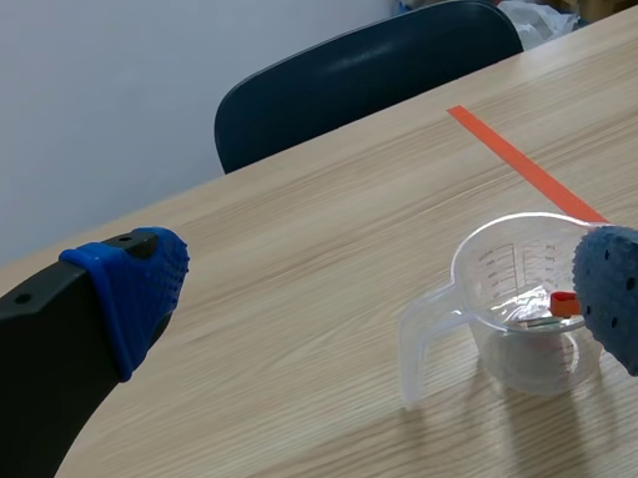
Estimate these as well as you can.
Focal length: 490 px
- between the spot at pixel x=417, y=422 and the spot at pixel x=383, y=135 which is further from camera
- the spot at pixel x=383, y=135
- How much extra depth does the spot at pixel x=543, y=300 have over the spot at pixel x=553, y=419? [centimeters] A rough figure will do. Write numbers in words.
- five centimetres
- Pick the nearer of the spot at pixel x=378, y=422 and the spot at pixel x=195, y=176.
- the spot at pixel x=378, y=422
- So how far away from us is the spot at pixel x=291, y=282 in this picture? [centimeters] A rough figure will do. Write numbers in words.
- forty-five centimetres
